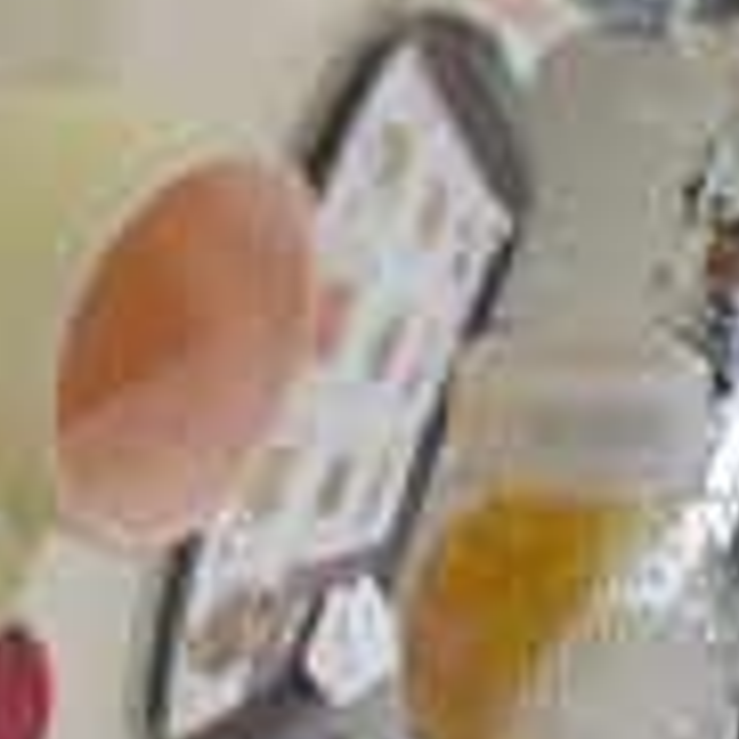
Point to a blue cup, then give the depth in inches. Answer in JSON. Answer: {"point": null, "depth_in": null}
